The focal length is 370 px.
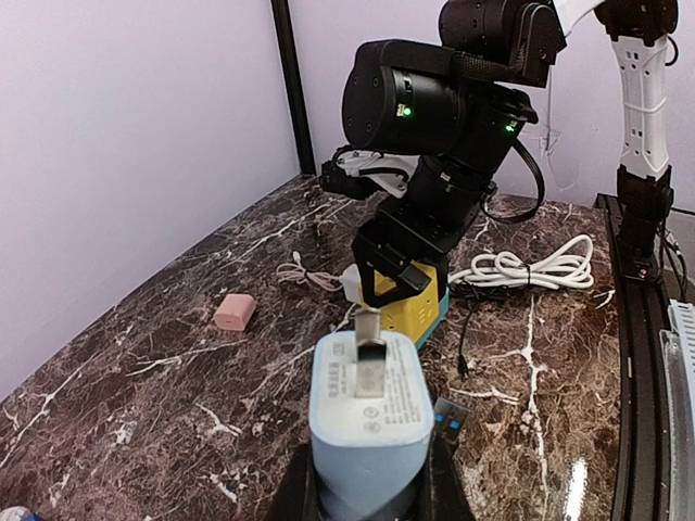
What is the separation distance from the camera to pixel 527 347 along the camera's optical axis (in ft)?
1.201

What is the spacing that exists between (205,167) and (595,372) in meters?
0.741

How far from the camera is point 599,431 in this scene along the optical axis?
0.262 metres

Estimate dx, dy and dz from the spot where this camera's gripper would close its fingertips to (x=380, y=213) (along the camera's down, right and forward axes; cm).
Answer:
(-9.2, 3.0, 19.3)

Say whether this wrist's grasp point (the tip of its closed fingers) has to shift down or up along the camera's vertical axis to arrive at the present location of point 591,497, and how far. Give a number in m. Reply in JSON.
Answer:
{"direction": "down", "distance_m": 0.139}

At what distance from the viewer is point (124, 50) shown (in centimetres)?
49.4

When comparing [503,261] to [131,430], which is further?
[503,261]

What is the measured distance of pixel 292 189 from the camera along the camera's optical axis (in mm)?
848

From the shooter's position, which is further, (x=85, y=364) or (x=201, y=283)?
(x=201, y=283)

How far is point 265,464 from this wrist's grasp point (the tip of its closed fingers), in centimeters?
25.3

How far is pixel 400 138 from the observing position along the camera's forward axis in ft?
0.672

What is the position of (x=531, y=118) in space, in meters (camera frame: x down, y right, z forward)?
(-0.102, 0.137, 0.228)

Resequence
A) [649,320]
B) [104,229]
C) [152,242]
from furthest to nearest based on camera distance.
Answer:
[152,242], [104,229], [649,320]

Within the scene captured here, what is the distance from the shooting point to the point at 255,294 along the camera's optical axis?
52.3 centimetres

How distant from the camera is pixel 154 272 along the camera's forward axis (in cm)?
64.8

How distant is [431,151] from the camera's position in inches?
8.70

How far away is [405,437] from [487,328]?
371 millimetres

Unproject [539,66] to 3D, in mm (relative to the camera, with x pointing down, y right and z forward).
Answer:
(-126, 130, 194)

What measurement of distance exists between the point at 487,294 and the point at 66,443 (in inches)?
21.60

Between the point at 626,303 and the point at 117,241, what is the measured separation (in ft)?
2.580

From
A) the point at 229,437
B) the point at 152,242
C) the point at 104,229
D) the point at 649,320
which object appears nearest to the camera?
the point at 229,437

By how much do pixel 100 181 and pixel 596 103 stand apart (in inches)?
35.92

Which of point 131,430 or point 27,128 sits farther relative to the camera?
point 27,128

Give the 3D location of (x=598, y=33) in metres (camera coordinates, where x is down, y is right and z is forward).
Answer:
(-0.425, 0.483, 0.481)

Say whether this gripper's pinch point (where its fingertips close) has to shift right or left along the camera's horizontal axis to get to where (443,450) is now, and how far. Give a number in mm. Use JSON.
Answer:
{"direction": "right", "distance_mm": 23}

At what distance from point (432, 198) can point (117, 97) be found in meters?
0.554

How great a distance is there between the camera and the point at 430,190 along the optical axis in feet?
0.892
